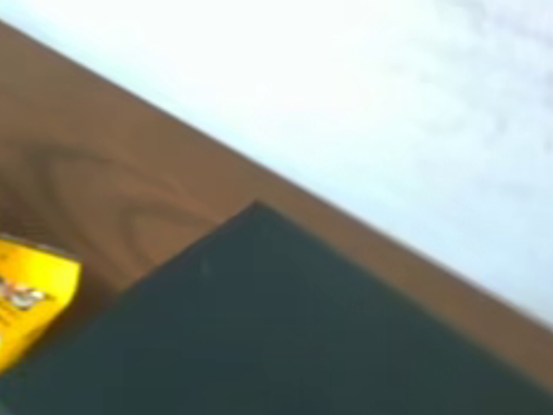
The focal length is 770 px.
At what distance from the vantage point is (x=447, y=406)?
327 millimetres

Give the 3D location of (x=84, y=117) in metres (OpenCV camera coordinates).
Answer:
(-0.146, -0.068, 0.576)

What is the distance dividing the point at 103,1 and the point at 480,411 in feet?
1.448

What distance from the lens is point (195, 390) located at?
1.026ft

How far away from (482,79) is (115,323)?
26.4 cm

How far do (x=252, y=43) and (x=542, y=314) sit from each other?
0.262m

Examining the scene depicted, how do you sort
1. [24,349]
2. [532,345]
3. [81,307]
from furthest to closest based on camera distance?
[532,345] → [81,307] → [24,349]

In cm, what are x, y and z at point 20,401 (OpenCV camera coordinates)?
(-10.3, 7.8, 29.4)

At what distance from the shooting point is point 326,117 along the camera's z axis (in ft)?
1.780

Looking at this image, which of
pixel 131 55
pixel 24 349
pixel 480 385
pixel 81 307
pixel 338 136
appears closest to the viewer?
pixel 480 385

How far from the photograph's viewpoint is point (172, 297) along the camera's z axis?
349 millimetres

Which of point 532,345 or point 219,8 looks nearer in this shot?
point 532,345

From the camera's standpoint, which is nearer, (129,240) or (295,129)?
(129,240)

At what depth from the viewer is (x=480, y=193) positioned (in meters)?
0.501

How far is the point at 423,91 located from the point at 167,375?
0.864ft

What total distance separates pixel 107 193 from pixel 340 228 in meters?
0.158

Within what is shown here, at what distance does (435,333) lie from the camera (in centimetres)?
35.7

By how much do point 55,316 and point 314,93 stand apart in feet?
0.801

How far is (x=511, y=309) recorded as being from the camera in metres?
0.489

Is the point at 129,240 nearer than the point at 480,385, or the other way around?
the point at 480,385

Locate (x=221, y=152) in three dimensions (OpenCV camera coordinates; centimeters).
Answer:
(-4.1, -3.9, 56.5)

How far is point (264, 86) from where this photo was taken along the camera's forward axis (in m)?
0.562

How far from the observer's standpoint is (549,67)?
0.445m
